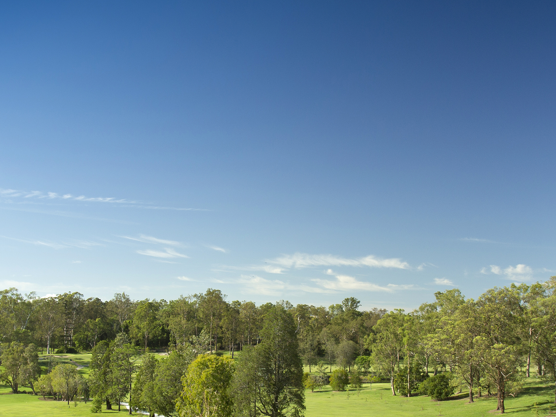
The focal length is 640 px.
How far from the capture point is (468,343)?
65872 millimetres

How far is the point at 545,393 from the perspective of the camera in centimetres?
6923

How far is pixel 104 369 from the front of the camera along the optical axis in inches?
2913

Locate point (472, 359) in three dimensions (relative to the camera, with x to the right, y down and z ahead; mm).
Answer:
(20548, 16091, 65602)

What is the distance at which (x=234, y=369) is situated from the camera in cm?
4958

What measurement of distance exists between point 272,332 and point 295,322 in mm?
10953

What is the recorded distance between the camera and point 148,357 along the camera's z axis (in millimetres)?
66944

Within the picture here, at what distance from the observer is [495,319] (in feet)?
214

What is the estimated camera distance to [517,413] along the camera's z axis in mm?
61032

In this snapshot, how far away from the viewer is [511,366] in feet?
209

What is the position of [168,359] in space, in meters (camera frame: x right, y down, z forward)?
(-10.28, 14.47, 59.10)

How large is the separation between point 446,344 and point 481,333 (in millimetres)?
5209

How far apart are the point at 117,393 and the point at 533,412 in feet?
145

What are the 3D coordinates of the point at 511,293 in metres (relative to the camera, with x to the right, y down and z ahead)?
(26.34, 9.85, 70.64)

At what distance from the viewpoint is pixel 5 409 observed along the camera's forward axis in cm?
7290
